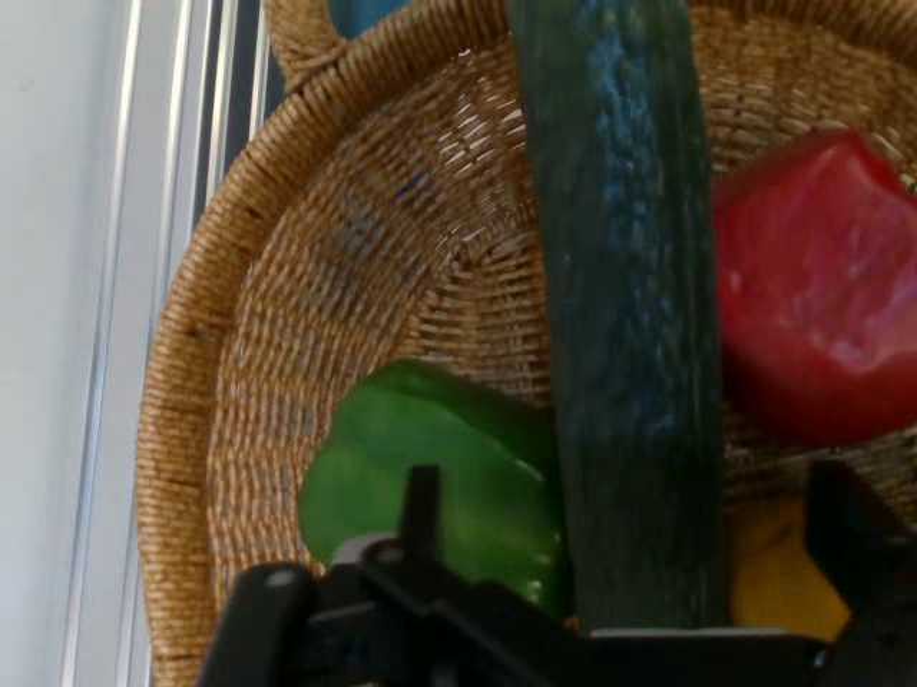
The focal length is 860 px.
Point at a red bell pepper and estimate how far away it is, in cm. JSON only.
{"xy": [823, 286], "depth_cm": 19.7}
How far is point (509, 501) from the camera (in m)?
0.222
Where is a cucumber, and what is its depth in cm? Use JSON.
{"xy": [629, 329], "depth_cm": 18.4}
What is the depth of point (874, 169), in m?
0.199
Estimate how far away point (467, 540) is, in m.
0.223
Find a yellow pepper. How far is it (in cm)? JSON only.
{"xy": [774, 571], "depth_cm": 20.7}
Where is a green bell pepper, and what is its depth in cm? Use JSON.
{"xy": [490, 501], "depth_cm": 22.4}
